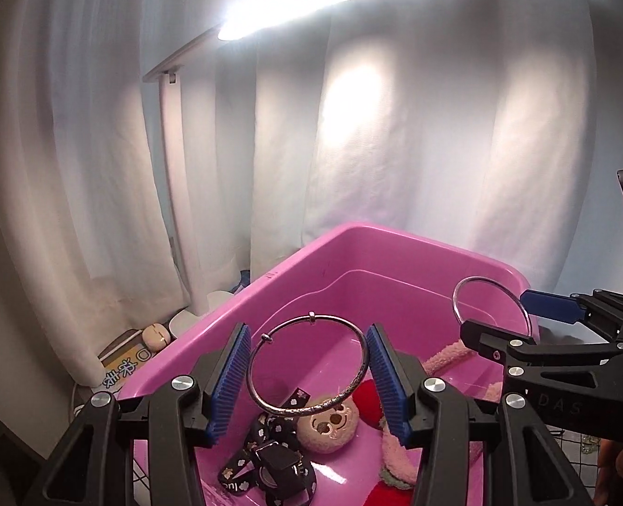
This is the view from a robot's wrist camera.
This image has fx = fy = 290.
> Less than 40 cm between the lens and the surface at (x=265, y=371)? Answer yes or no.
yes
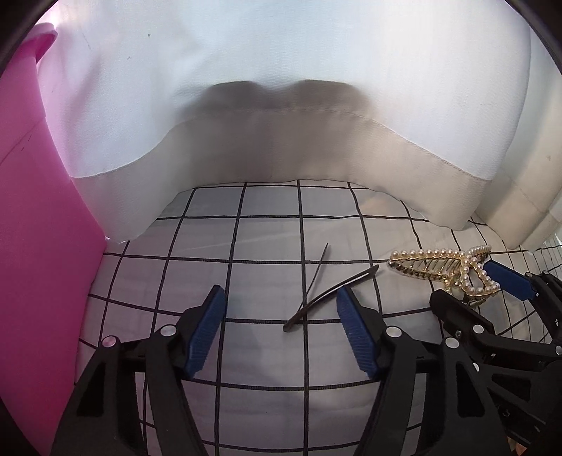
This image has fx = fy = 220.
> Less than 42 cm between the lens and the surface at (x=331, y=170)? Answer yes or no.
yes
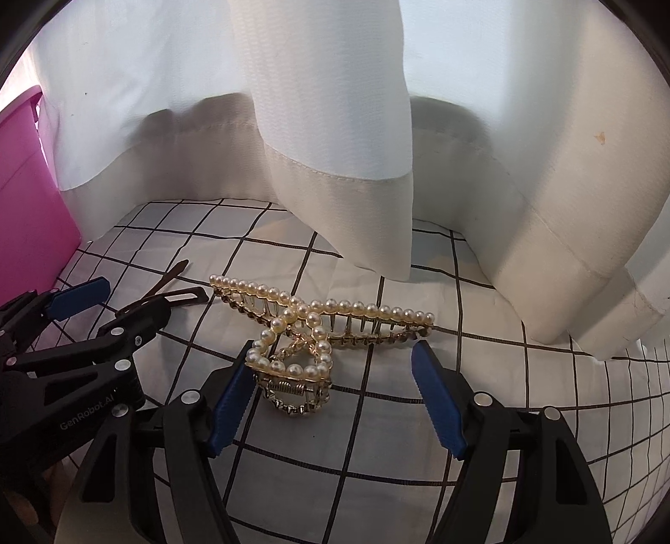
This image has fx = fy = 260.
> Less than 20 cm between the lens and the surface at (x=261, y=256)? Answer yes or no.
yes
